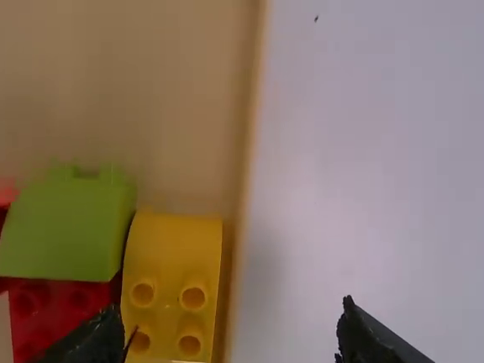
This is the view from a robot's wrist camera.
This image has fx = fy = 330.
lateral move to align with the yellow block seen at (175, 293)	left: 0.7 inches
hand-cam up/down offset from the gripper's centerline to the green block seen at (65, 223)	up: 1.0 inches
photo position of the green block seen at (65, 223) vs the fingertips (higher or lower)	higher
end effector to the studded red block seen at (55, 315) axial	0.4 inches
